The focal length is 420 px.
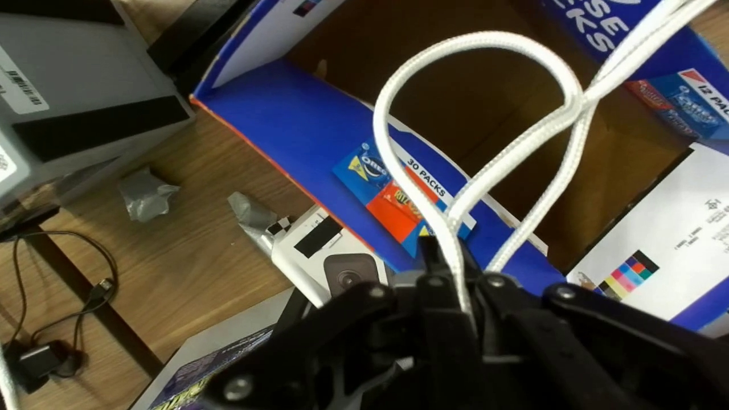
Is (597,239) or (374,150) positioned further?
(597,239)

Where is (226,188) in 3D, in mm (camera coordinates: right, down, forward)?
(-158, -21, 472)

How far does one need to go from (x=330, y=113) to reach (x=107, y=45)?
0.839ft

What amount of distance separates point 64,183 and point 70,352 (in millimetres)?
315

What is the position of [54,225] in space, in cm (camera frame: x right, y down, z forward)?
(-38.7, 2.3, 52.0)

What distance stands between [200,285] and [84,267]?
156mm

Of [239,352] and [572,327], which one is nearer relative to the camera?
[572,327]

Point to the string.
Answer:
(483,40)

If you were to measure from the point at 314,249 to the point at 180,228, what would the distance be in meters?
0.191

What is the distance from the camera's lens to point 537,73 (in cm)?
38.5

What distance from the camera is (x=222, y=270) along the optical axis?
0.514 metres

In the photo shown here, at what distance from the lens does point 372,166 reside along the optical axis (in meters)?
0.230

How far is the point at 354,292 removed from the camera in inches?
4.70

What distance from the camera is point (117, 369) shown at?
593 mm

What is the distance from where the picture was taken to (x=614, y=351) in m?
0.109

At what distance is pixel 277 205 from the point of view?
1.548 ft

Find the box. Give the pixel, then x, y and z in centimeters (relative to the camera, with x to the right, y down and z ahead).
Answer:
(319, 130), at (-2.6, -4.2, 22.8)

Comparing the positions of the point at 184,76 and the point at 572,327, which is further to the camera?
the point at 184,76

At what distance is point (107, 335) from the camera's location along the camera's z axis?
571mm
